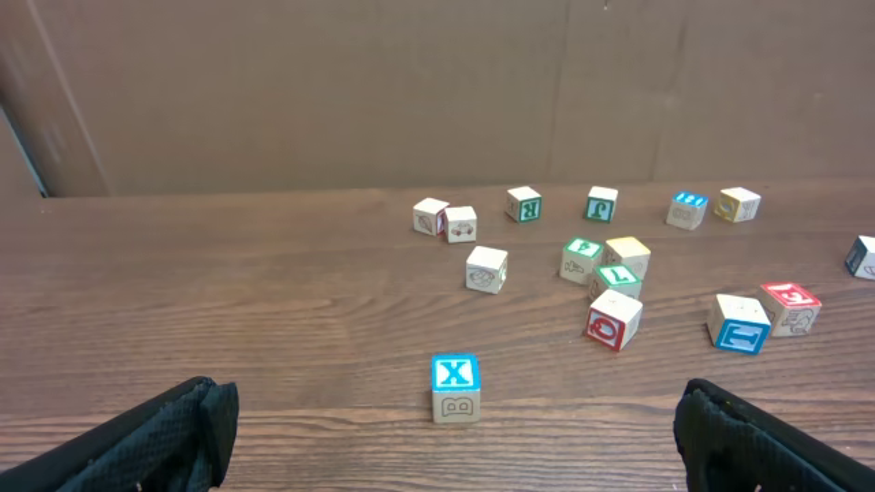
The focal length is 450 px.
If you cropped inward from the left edge of this photo, which would be cut off first, the letter cube at (454, 368) or the red-faced cube at (790, 306)?
1) the letter cube
2) the red-faced cube
1) the letter cube
With a horizontal ruler's zero at the left edge of the photo, which has the larger reading, the red-faced cube at (790, 306) or the letter cube at (454, 368)?
1) the red-faced cube
2) the letter cube
1) the red-faced cube
